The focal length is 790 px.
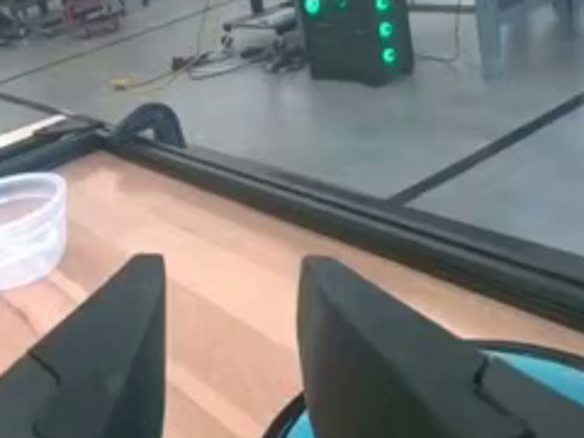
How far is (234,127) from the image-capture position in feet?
11.113

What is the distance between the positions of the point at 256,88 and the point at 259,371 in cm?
351.4

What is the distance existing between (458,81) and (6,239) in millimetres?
3070

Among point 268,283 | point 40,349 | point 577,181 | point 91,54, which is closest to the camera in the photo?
point 40,349

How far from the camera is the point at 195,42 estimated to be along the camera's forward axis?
13.949ft

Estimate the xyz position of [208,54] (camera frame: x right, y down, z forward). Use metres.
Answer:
(-0.462, -0.890, 4.213)

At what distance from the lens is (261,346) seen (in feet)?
1.463

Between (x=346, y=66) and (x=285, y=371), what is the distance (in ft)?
10.807

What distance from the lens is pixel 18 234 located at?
54.3cm

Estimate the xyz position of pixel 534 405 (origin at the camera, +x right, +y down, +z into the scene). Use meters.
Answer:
(0.020, 0.016, 0.071)

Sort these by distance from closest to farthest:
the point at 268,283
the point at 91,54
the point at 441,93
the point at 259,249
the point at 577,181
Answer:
the point at 268,283
the point at 259,249
the point at 577,181
the point at 441,93
the point at 91,54

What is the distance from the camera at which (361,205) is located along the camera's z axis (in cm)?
56.1

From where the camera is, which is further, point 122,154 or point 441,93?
point 441,93

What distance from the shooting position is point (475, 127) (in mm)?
2901

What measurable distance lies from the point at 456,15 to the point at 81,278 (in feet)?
11.921

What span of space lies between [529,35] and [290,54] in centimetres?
111.7

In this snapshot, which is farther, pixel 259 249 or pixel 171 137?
pixel 171 137

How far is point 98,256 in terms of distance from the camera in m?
0.588

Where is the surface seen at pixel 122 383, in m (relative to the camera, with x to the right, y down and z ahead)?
(-0.015, 0.014, 0.069)

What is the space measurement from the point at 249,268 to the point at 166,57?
12.197ft

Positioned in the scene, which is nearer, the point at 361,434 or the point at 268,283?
the point at 361,434

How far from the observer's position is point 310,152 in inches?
116.74

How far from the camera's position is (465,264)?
0.473 metres
